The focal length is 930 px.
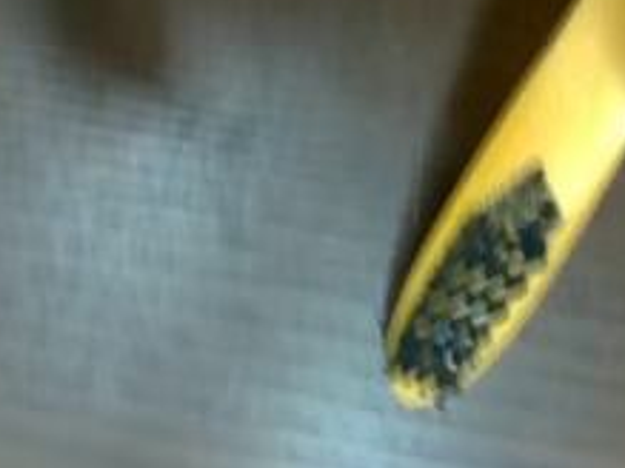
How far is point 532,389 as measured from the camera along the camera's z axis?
0.575ft

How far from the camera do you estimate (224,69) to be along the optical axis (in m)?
0.148

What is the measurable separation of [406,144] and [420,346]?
35 mm

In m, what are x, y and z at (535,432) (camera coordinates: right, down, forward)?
(0.043, 0.038, 0.179)

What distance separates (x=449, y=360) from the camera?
0.162m

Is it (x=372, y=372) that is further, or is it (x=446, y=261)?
(x=372, y=372)

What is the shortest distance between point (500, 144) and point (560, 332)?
0.049m

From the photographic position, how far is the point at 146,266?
16.3 cm

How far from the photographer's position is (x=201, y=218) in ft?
0.521

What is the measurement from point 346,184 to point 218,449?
0.059 m

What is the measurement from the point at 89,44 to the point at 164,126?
0.057 feet

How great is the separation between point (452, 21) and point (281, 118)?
1.25 inches

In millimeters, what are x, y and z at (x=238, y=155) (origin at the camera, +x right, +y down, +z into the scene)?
(-12, -13, 154)

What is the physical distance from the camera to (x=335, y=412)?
0.176m

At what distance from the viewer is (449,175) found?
0.156 metres

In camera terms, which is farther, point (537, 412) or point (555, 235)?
point (537, 412)

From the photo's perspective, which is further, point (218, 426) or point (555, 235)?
point (218, 426)

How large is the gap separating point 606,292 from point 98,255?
90 millimetres

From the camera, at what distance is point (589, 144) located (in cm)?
13.2

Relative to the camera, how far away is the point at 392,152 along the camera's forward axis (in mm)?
154

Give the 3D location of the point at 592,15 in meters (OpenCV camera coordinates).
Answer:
(0.038, -0.030, 0.122)
